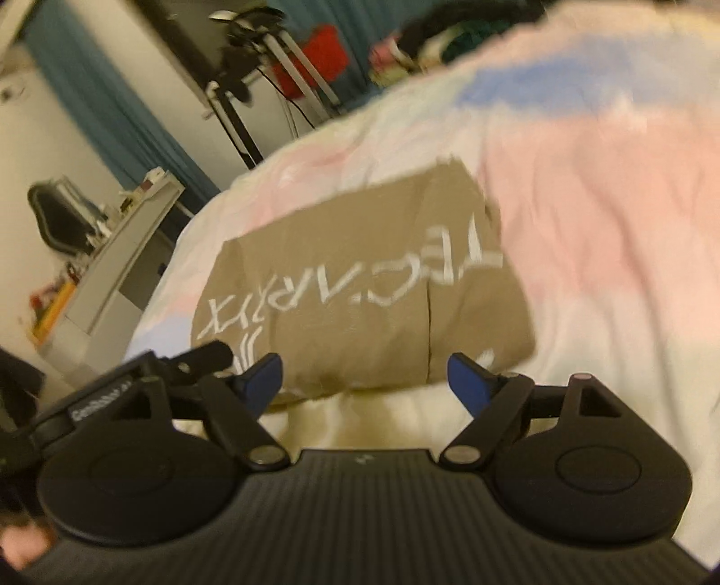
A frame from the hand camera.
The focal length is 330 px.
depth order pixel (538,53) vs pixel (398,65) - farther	pixel (398,65)
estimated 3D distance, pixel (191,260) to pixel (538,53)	0.751 m
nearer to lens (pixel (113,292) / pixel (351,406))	pixel (351,406)
